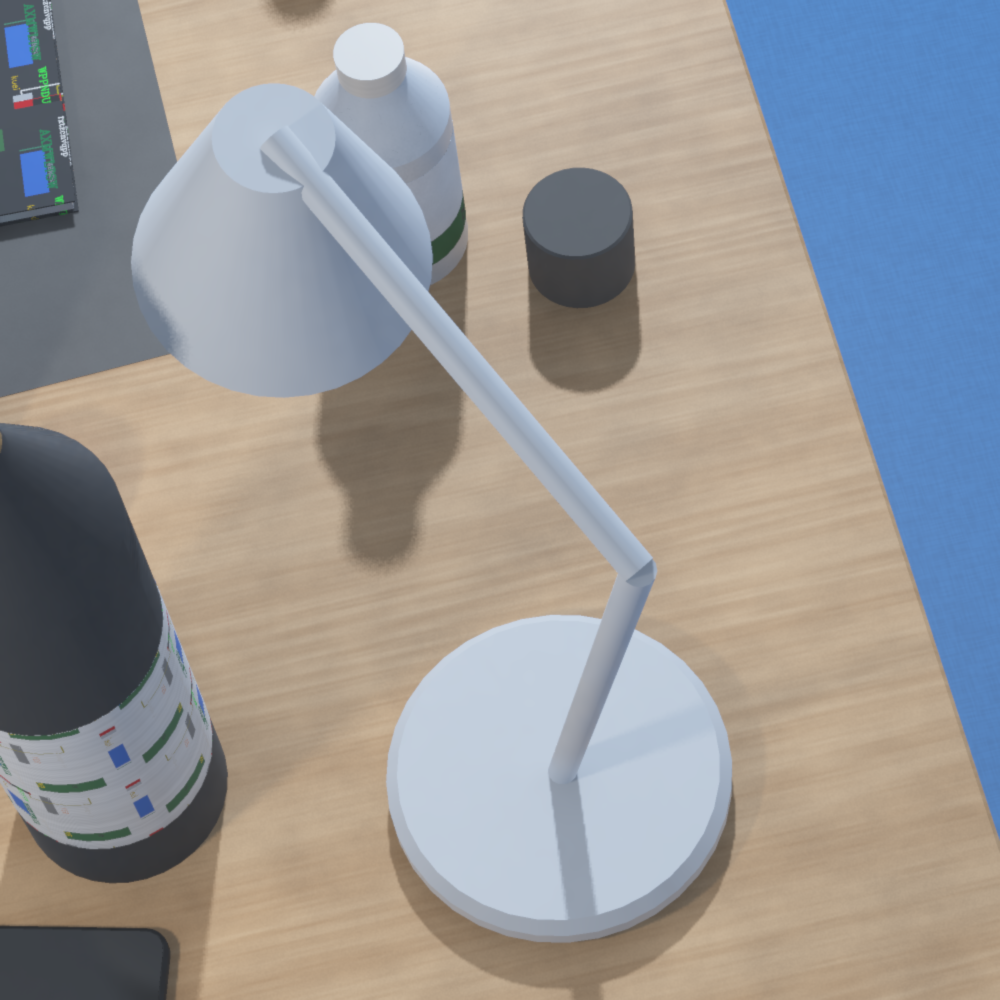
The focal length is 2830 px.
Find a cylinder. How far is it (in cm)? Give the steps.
Location: (579, 237)
Opposite edges: (574, 168), (582, 307)
Size in pixels = √((582 - 574)² + (307 - 168)²) = 139 px
Physical size ≈ 6.3 cm
Depth = focal length · physical size / size in pixels = 2830 · 6.3 / 139 = 128.3 cm
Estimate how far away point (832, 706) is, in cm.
119.6
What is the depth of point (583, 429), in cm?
126.7
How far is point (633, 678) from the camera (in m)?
1.189
